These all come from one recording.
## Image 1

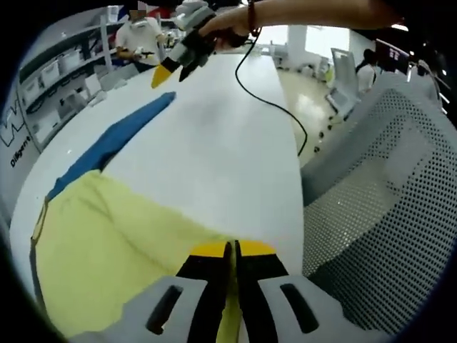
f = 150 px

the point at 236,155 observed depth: 196 millimeters.
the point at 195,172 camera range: 178 millimeters.
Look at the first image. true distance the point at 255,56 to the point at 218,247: 1573 millimeters.
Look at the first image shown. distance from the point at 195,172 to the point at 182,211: 53 millimeters.
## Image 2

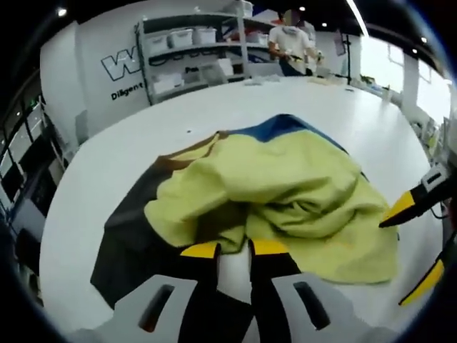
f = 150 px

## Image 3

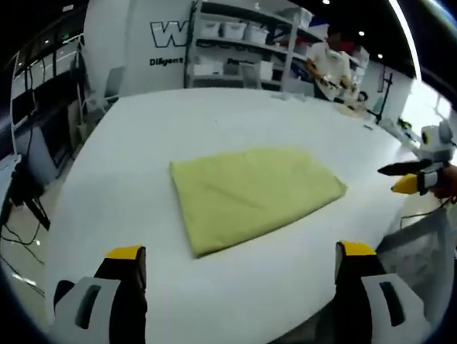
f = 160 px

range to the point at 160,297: 150 millimeters.
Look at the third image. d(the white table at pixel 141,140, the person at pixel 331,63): 1870 millimeters.
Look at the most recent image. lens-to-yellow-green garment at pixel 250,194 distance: 302 millimeters.
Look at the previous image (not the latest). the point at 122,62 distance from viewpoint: 1365 millimeters.
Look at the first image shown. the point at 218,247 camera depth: 98 millimeters.
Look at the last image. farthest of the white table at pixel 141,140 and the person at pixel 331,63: The person.
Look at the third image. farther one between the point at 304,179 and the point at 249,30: The point at 249,30.
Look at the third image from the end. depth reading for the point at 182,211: 143 millimeters.
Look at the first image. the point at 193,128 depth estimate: 245 millimeters.
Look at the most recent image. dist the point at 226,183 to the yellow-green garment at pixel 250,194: 51 millimeters.
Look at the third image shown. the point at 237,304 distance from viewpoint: 154 millimeters.
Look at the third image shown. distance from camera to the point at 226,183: 319 millimeters.
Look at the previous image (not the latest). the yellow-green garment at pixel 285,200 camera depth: 110 millimeters.
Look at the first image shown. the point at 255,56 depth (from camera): 1139 millimeters.
